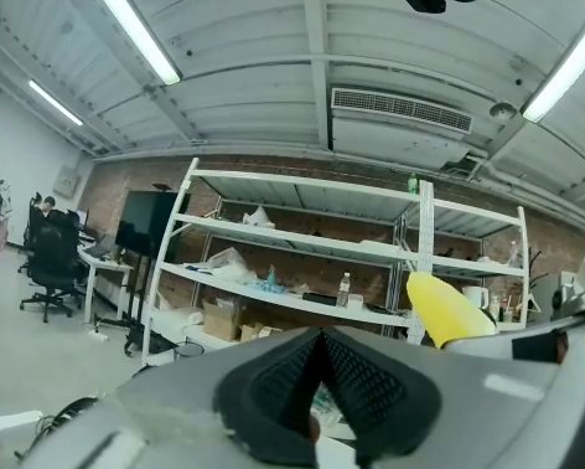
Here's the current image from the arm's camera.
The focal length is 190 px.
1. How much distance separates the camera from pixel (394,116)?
Looks like 4.0 ft.
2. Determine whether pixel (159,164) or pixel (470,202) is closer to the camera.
That's pixel (470,202).
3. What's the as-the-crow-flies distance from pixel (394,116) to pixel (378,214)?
Around 2.8 ft, point to point.
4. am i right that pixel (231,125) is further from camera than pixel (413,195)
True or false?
True.
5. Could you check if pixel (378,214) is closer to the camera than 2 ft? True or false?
False.
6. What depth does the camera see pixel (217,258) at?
The camera is 4.5 ft from pixel (217,258).
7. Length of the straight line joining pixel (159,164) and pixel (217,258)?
It's about 7.6 ft.
